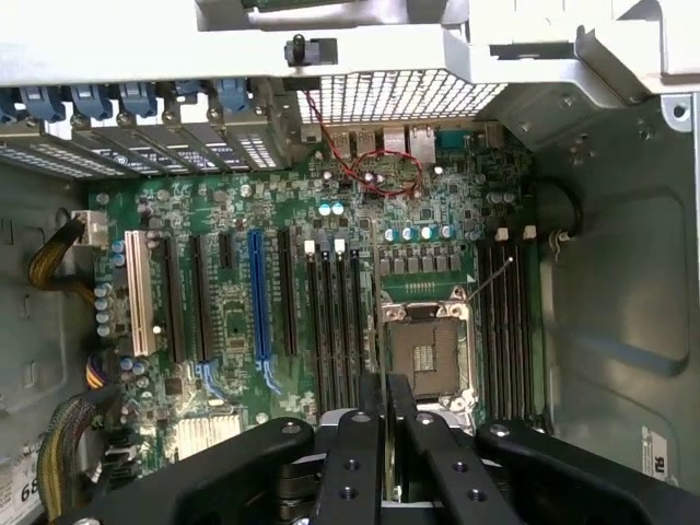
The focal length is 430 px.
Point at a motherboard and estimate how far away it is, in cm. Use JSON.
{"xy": [252, 290], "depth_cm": 30.7}
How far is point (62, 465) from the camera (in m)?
0.229
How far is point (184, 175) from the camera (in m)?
0.307
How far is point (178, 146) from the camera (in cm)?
23.5
